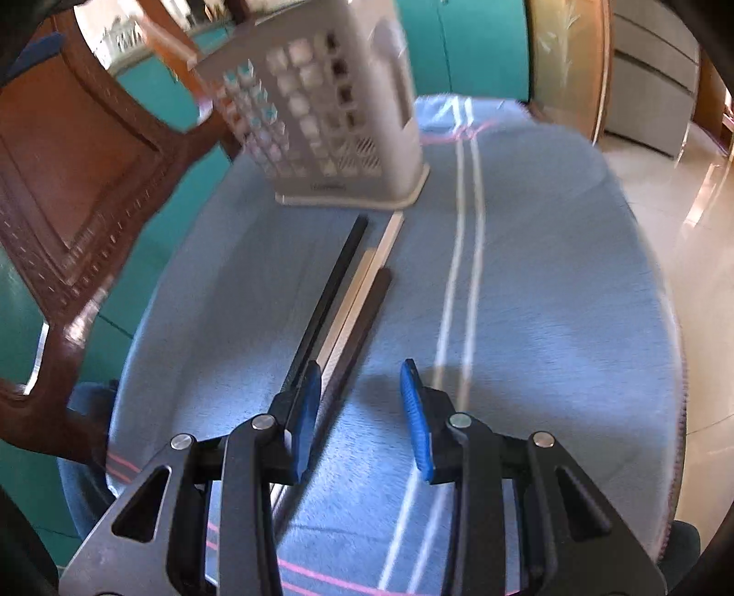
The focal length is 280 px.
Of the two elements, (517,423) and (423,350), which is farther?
(423,350)

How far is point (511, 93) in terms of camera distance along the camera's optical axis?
3.351ft

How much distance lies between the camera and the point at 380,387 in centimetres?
13.3

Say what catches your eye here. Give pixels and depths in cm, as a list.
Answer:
- towel [528, 299]: 13.2 cm
- pale chopstick [363, 280]: 16.5 cm
- holder [330, 114]: 14.3 cm

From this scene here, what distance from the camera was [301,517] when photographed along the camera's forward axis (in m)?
0.10

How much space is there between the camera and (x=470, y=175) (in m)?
0.19

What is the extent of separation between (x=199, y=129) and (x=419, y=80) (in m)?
1.38

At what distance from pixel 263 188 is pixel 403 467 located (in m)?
0.26

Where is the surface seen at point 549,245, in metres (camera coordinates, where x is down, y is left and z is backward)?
(-0.032, -0.112, -0.141)

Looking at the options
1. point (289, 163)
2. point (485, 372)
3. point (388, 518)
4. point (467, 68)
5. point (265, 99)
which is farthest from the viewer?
point (467, 68)

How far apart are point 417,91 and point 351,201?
1.43 meters

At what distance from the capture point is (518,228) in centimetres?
15.4

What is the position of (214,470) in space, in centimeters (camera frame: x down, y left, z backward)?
(4.7, 4.1, -5.9)

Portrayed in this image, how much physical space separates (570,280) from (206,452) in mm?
182

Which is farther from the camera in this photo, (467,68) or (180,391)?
(467,68)

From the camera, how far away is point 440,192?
0.19 metres

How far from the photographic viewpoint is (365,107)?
131mm

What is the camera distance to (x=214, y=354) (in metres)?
0.17
